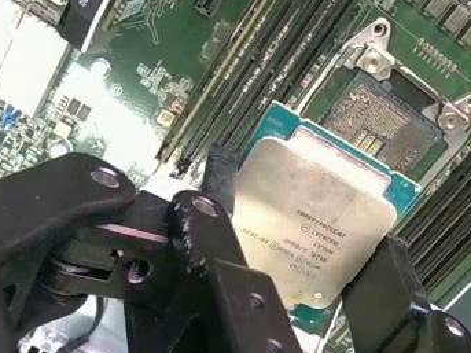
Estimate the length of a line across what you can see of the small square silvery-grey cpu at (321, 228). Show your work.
True size ≈ 4.1 cm
Edges: (237, 179), (369, 256)
Size in pixels = √((369 − 237)² + (256 − 179)²) = 153 px
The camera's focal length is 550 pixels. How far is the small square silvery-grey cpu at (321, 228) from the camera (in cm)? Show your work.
Depth = focal length × true size / size in pixels = 550 × 4.1 / 153 = 14.7 cm
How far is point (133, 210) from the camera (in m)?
0.109
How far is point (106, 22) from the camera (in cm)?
17.0
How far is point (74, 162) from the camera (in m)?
0.103
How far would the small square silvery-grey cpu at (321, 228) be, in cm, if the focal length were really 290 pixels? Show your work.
Depth = focal length × true size / size in pixels = 290 × 4.1 / 153 = 7.8 cm
